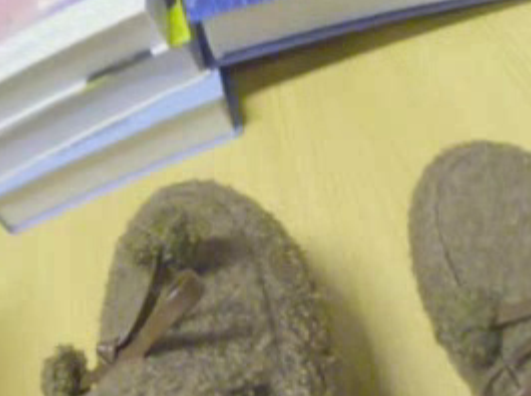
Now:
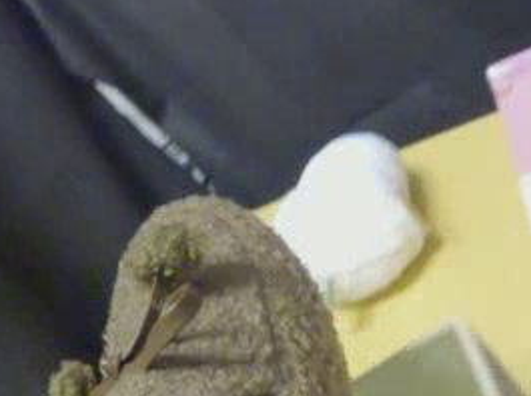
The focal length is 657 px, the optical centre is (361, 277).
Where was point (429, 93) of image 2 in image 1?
out of view
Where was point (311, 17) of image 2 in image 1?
out of view
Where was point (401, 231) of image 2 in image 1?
out of view
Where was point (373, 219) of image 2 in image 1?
out of view
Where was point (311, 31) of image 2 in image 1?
out of view
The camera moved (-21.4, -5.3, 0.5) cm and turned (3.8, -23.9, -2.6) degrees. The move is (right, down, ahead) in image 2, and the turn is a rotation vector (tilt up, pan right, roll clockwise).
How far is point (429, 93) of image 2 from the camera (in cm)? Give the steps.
Match in image 1: out of view, so can't triangulate
Estimated depth: about 80.8 cm
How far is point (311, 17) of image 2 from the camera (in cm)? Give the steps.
Match in image 1: out of view, so can't triangulate
Estimated depth: about 73.2 cm
